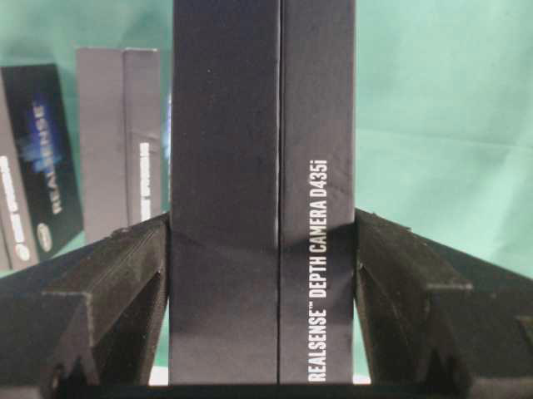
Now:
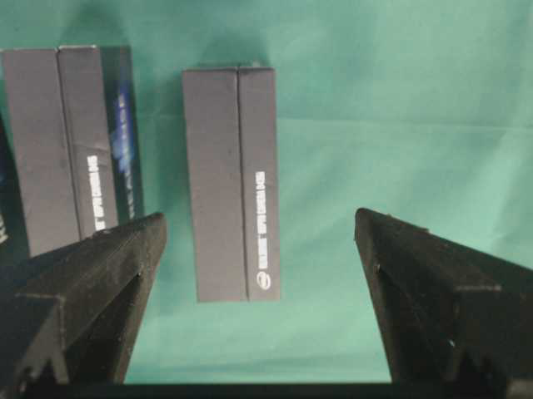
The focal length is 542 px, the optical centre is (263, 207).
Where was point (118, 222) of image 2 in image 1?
[161, 203]
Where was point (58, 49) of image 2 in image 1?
[124, 50]
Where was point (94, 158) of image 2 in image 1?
[146, 145]
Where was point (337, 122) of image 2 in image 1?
[359, 130]
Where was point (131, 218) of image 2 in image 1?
[170, 200]
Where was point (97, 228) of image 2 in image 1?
[142, 206]
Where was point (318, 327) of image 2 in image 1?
hidden
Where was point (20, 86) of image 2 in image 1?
[89, 79]
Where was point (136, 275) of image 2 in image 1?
on the gripper
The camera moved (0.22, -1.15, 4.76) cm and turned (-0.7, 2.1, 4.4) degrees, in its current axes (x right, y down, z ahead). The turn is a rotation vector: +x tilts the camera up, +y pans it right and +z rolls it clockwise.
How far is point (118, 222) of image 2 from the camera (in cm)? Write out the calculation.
In image 1: (161, 203)
Lens distortion: small
With the camera's turn undone = (161, 203) rotated by (0.7, -2.1, -4.4) degrees = (140, 205)
Parallax in x = 140 - 118 = 22 px
Pixels from centre = 140 - 263 = -123 px
Depth = (focal length × move right - pixels from centre × move ahead) / parallax = (542 × 0.22 - (-123) × 4.76) / 22 = (119.24 - (-585.48)) / 22 = 704.72 / 22 = 32.0 cm
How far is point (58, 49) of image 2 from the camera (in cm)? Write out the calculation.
In image 1: (124, 50)
Lens distortion: small
With the camera's turn undone = (124, 50) rotated by (0.7, -2.1, -4.4) degrees = (90, 53)
Parallax in x = 90 - 58 = 32 px
Pixels from centre = 90 - 263 = -173 px
Depth = (focal length × move right - pixels from centre × move ahead) / parallax = (542 × 0.22 - (-173) × 4.76) / 32 = (119.24 - (-823.48)) / 32 = 942.72 / 32 = 29.5 cm
